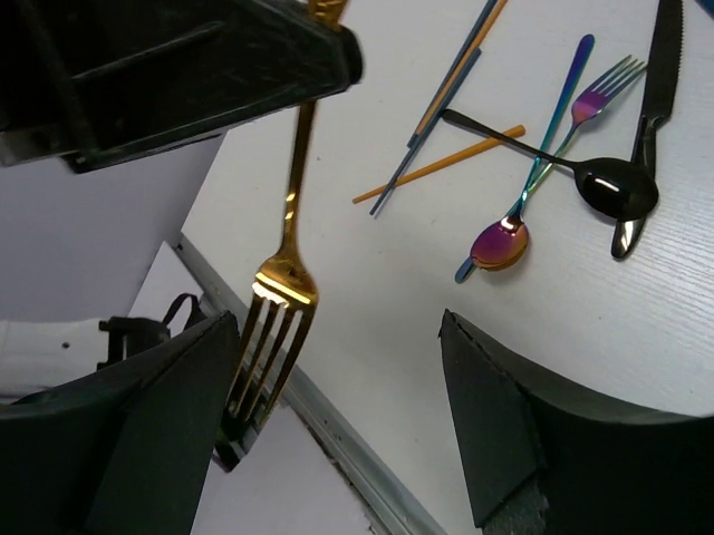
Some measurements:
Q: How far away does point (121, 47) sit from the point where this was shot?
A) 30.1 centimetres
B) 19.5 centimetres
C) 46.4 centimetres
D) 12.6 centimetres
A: D
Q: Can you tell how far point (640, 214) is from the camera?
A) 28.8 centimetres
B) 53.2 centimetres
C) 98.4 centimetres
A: A
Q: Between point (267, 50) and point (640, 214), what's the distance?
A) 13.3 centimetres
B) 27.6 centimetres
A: B
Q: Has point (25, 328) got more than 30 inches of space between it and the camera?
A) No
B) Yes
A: A
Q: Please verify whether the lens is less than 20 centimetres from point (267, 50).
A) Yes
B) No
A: A
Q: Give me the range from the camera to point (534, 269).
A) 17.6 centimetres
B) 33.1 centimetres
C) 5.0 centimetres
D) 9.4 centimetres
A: B
